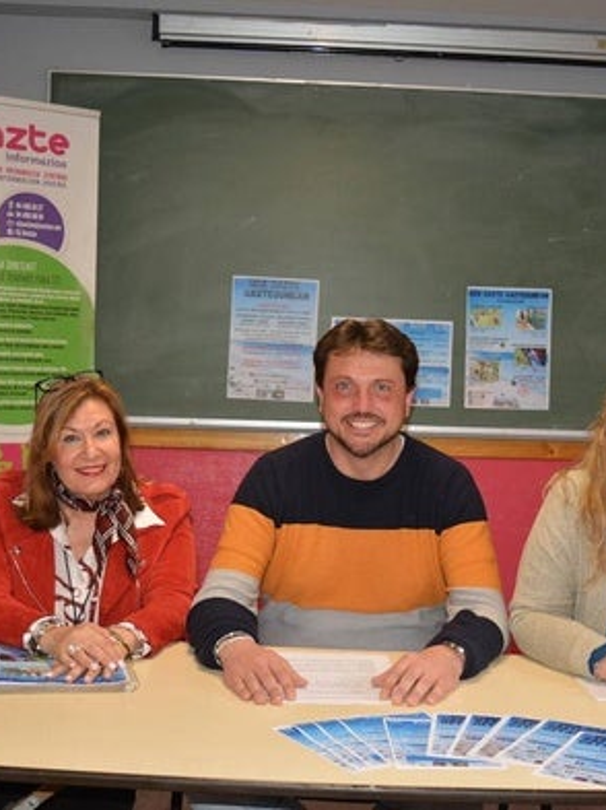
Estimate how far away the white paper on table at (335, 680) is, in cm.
179.8
